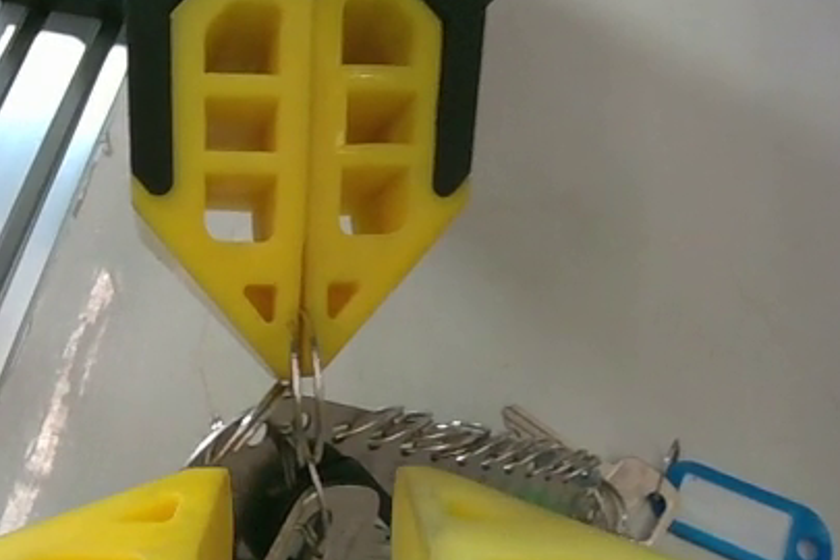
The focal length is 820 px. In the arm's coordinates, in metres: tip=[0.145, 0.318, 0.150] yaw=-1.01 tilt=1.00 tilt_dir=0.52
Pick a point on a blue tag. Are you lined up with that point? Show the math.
Blue tag: at (807, 554)
Where the gripper would land if lowered vertically: (304, 542)
Offset right in the picture ≈ 0.145 m
Offset up in the picture ≈ 0.014 m
Picture right, in the arm's axes = (cos(yaw), sin(yaw)) = (cos(-1.01), sin(-1.01)) = (0.532, -0.847)
Picture up, in the arm's axes = (-sin(yaw), cos(yaw)) = (0.847, 0.532)
Move = offset right * picture right + offset up * picture up = 0.145 * (0.532, -0.847) + 0.014 * (0.847, 0.532) = (0.089, -0.115) m
New position = tip + move = (0.145, 0.318) + (0.089, -0.115) = (0.234, 0.203) m
Distance to move = sqrt(0.089^2 + (-0.115)^2) = 0.145 m
Lined up (within 0.02 m)? 0.145 >= 0.02, so no
